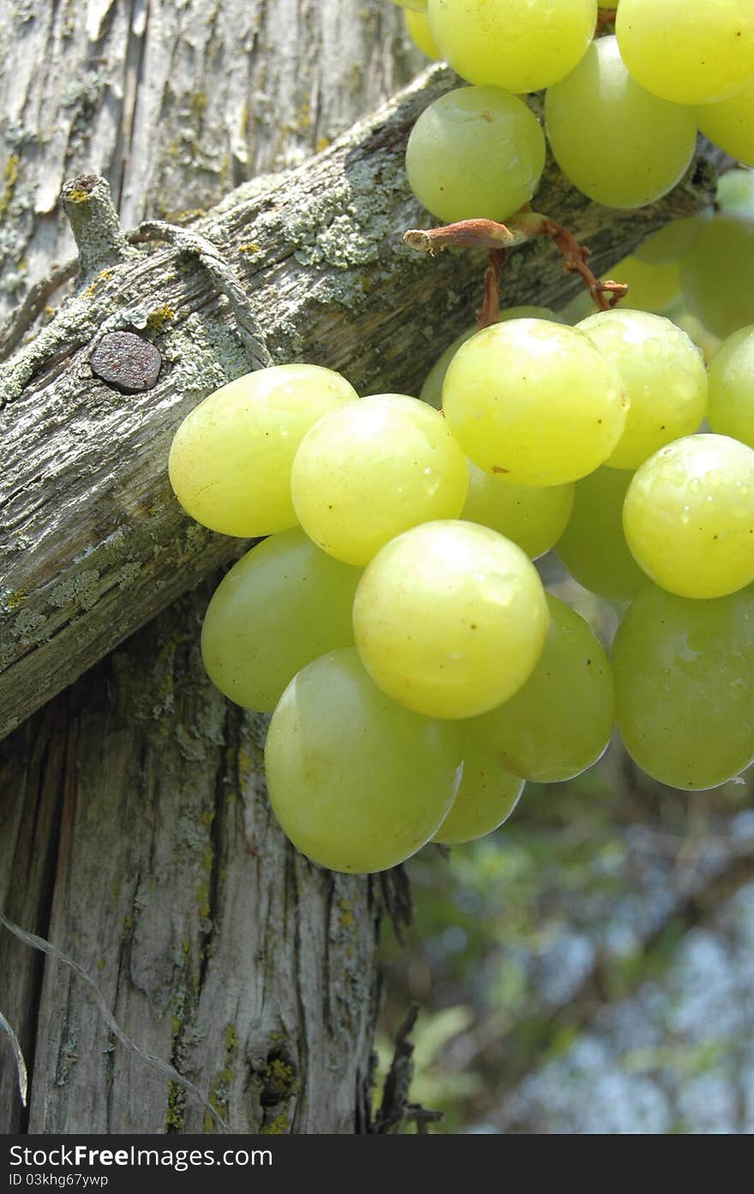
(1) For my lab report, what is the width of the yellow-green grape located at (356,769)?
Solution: About 2.1 centimeters.
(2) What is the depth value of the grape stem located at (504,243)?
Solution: About 18.0 centimeters.
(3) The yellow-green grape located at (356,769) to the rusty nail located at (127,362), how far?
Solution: About 6.3 centimeters.
